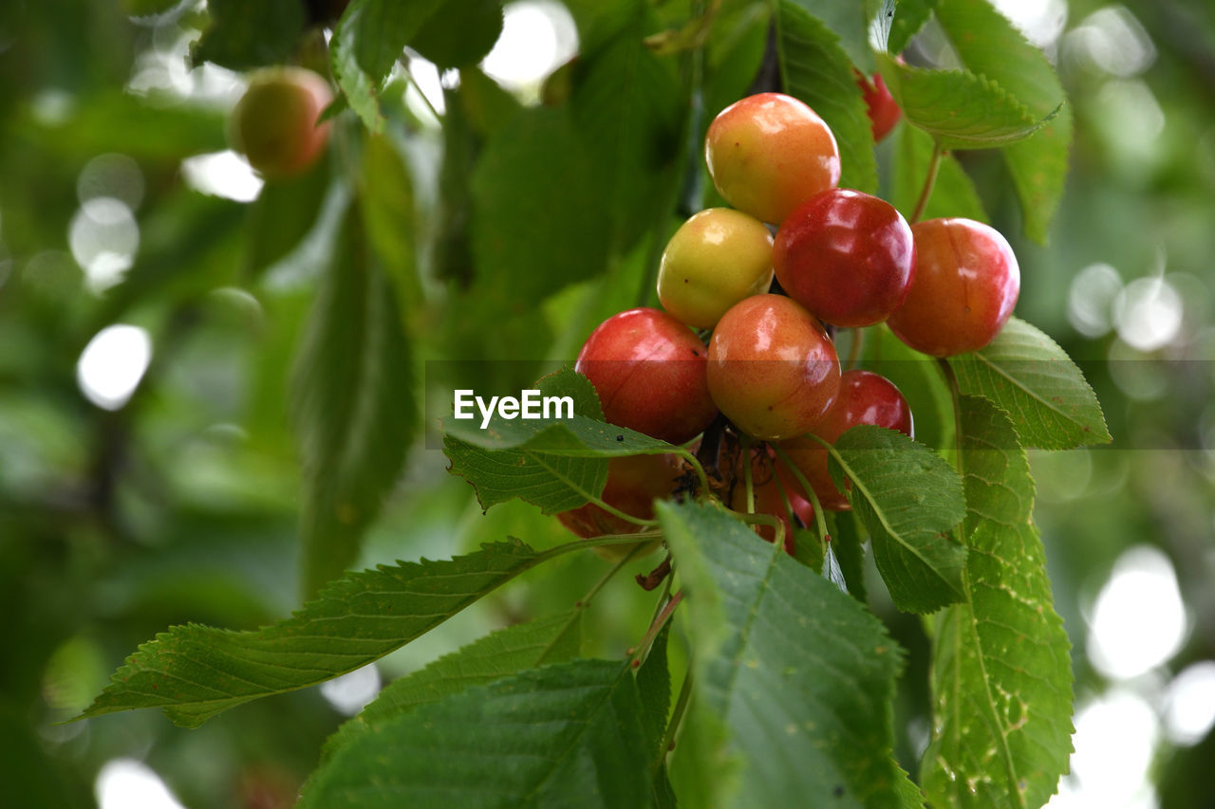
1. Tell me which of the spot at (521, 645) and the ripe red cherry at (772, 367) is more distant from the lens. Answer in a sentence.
Between the spot at (521, 645) and the ripe red cherry at (772, 367), the one lying at greater depth is the spot at (521, 645).
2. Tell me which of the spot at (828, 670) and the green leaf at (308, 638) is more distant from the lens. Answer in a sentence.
Between the spot at (828, 670) and the green leaf at (308, 638), the one lying at greater depth is the green leaf at (308, 638).
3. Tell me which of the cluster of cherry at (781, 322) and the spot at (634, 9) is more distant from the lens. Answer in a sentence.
Between the cluster of cherry at (781, 322) and the spot at (634, 9), the one lying at greater depth is the spot at (634, 9).
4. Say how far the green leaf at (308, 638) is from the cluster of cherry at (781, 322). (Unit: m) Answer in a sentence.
The cluster of cherry at (781, 322) lies at a distance from the green leaf at (308, 638) of about 0.09m.
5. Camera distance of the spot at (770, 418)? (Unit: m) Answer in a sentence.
The spot at (770, 418) lies at roughly 0.23m from the camera.
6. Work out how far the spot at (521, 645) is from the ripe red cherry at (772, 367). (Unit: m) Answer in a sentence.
The distance from the spot at (521, 645) to the ripe red cherry at (772, 367) is 0.07m.
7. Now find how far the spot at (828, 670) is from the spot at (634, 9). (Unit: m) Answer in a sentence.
The spot at (634, 9) and the spot at (828, 670) are 0.16m apart.
